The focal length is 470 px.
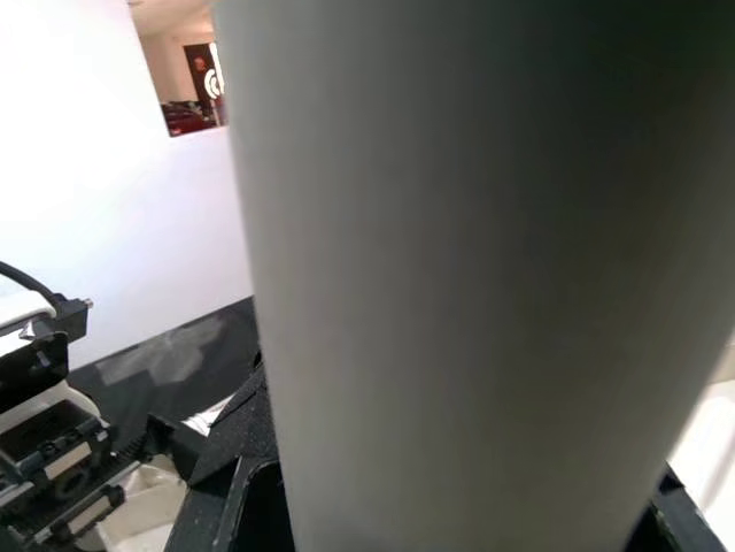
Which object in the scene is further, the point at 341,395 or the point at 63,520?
the point at 63,520

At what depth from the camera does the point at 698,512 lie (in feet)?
0.206

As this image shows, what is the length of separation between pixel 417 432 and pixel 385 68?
40mm

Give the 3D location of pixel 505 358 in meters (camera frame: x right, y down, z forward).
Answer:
(0.014, 0.009, 0.048)

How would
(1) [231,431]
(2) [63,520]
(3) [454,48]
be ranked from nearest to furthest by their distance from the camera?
(3) [454,48] → (1) [231,431] → (2) [63,520]

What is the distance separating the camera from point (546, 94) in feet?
0.128

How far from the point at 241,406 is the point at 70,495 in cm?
16.6

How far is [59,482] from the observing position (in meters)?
0.182

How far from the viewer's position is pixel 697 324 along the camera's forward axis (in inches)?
1.98

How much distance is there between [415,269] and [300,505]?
38 mm

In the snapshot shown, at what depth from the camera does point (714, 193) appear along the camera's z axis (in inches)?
1.67

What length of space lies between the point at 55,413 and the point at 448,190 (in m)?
0.217

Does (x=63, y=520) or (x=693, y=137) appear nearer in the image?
(x=693, y=137)

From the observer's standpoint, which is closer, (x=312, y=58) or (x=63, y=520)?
(x=312, y=58)

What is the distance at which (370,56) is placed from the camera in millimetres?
41

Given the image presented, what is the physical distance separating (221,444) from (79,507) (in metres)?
0.174

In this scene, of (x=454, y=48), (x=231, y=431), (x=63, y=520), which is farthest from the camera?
(x=63, y=520)

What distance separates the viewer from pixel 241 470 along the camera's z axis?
0.063 meters

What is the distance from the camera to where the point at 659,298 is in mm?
47

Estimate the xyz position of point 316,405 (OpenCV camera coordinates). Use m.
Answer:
(-0.006, 0.016, 0.058)

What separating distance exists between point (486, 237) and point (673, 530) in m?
0.051

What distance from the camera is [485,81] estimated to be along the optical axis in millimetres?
39

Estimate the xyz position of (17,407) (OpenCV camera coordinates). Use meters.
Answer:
(-0.144, 0.054, 0.187)
